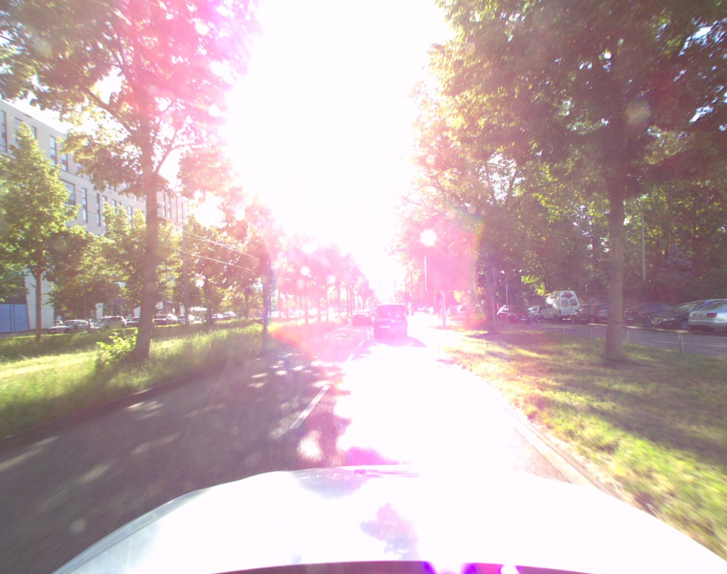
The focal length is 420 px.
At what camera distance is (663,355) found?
31.8ft

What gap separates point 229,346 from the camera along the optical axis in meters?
11.8

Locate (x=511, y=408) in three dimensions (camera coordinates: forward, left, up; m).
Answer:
(6.03, -2.19, -1.78)

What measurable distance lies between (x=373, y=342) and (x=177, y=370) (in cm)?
1056

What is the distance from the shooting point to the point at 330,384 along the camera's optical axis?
28.3 ft

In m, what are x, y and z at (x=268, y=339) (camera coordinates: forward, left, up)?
(15.89, 3.54, -1.99)

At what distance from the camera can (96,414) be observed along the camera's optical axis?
624 cm

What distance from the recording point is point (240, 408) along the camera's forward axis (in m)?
6.63

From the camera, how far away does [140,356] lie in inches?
389

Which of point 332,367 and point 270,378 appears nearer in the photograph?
point 270,378

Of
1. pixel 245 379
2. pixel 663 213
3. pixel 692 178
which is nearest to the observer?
pixel 692 178

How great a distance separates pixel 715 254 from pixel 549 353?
40106 mm

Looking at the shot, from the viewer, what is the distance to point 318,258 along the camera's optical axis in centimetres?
3012

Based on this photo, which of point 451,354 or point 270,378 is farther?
point 451,354

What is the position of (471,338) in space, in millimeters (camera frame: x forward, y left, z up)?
(17078, -4497, -2135)

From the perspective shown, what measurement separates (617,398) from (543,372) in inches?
107

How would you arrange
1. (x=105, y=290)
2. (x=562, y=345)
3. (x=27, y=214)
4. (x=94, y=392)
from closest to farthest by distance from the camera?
(x=94, y=392) < (x=562, y=345) < (x=27, y=214) < (x=105, y=290)

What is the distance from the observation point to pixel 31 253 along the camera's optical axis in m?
20.1

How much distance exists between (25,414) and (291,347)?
11.9m

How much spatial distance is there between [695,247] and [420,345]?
36773mm

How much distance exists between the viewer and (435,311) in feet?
190

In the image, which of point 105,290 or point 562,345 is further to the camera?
point 105,290

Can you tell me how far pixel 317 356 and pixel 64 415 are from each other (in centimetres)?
837
